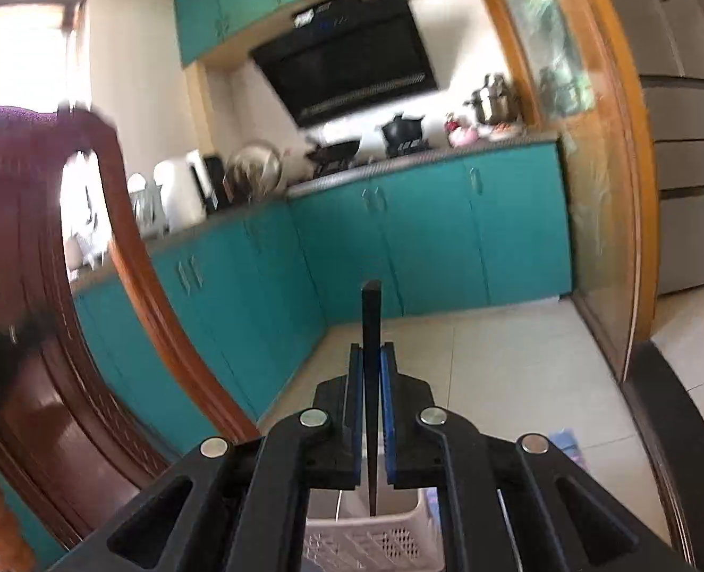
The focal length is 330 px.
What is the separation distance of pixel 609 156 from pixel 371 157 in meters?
1.298

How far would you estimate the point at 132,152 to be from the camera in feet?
3.978

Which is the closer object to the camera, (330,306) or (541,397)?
(541,397)

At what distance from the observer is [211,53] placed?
144.7 cm

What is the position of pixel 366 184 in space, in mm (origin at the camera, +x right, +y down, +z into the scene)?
(60, -445, 1396)

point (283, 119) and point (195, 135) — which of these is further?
point (283, 119)

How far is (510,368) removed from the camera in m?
1.092

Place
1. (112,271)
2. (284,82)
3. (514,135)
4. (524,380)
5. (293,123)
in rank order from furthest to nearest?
(293,123)
(284,82)
(514,135)
(524,380)
(112,271)

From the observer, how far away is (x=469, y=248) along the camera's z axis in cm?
136.0

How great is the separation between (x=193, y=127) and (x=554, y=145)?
187.2 centimetres

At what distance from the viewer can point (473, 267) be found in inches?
54.80

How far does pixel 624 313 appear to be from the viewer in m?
0.732

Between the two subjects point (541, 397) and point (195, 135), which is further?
point (195, 135)

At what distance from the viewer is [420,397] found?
9.2 cm

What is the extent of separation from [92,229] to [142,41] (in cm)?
130.8

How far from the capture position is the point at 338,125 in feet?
5.808

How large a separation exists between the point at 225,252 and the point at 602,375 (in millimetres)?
1416

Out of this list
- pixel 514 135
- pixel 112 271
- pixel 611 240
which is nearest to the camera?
pixel 112 271

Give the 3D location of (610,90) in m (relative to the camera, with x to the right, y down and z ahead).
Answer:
(0.632, -0.480, 0.507)

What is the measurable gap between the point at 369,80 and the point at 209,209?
43.15 inches

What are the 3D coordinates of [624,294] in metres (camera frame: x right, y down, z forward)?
(0.797, 0.035, 0.719)

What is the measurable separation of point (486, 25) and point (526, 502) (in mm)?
2082

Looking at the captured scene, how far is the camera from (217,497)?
0.056 meters
